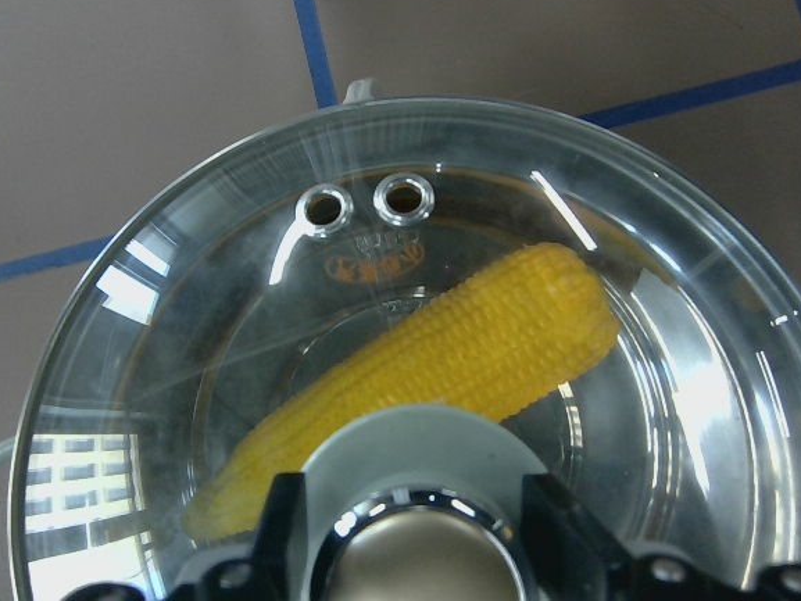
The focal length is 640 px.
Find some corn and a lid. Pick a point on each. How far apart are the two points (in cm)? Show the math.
Corn: pixel (521, 329), depth ≈ 22.1 cm
Lid: pixel (120, 426), depth ≈ 21.1 cm
Gap in the image plane ≈ 13.8 cm
Depth gap = 22.1 − 21.1 = 1.0 cm
Straight-line distance = √(gap in the image plane² + depth gap²) = √(13.8² + 1.0²) = 13.8 cm
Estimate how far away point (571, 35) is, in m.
0.320
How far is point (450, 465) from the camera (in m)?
0.151
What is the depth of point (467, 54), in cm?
32.4
